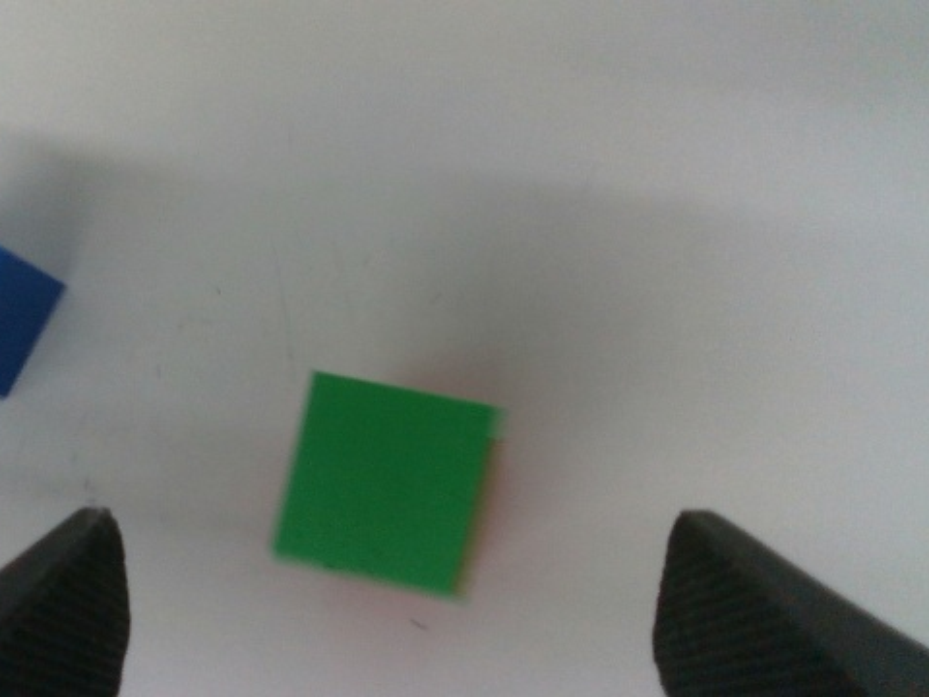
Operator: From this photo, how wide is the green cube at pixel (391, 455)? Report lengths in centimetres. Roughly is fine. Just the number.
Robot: 5
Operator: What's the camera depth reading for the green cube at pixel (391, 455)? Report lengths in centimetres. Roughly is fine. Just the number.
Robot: 22
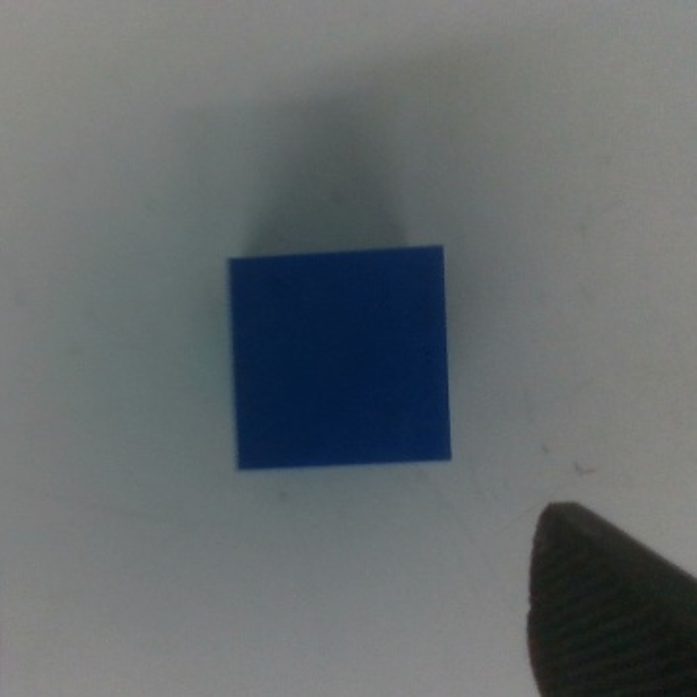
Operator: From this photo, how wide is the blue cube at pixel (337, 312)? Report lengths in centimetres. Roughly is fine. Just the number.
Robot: 5
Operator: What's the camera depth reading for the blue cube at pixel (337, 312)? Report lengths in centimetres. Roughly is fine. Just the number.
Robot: 20
